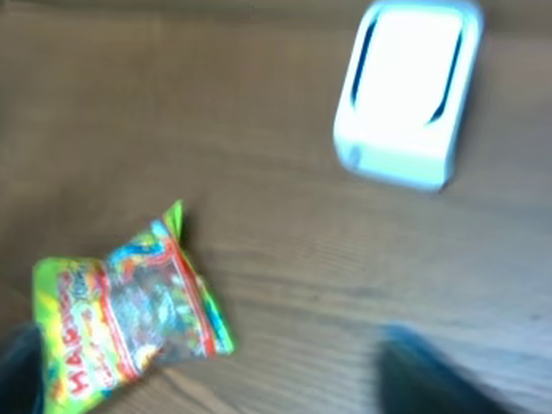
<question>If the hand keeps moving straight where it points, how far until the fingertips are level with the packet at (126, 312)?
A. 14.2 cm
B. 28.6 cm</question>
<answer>B</answer>
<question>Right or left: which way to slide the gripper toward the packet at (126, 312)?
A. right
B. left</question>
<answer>B</answer>
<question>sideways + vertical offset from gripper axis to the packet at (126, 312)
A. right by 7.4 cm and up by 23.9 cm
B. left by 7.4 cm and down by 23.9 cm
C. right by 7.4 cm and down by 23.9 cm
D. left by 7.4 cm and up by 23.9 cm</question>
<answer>B</answer>
